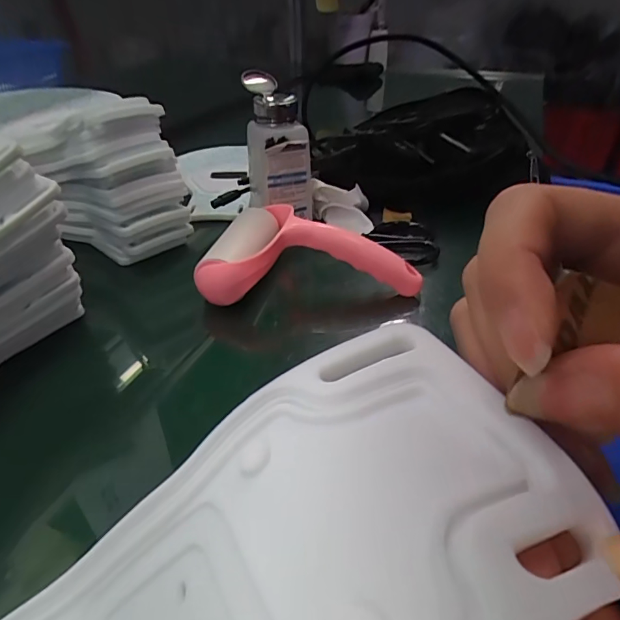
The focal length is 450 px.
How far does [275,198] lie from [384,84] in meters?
0.981

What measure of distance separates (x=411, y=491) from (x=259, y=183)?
397 mm

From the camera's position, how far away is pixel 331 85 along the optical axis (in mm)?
987

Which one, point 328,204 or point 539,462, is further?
point 328,204

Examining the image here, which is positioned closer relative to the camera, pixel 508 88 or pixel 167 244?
pixel 167 244

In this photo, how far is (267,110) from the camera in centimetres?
39.2

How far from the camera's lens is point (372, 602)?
6.8 cm

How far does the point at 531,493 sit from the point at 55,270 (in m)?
0.316

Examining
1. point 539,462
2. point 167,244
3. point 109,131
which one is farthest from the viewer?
point 167,244

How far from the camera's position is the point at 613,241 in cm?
11.1

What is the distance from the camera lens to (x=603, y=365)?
93 millimetres

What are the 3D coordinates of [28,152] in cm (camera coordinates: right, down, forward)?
(-24.4, -13.7, 38.8)

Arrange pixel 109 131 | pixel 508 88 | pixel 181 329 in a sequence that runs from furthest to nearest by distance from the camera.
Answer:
pixel 508 88 → pixel 181 329 → pixel 109 131

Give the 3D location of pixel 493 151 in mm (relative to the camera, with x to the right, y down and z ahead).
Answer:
(203, -175, 492)

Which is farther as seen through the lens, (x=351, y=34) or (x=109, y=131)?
(x=351, y=34)

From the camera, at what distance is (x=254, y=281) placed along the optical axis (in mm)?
342

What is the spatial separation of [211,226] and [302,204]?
4.43 inches

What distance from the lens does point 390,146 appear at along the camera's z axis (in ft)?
1.674

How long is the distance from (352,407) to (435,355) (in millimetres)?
27

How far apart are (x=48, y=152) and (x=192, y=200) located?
172mm

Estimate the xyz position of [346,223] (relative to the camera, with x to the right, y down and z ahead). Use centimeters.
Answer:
(3.7, -9.0, 46.1)

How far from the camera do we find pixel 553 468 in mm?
87

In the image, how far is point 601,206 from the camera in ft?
0.358
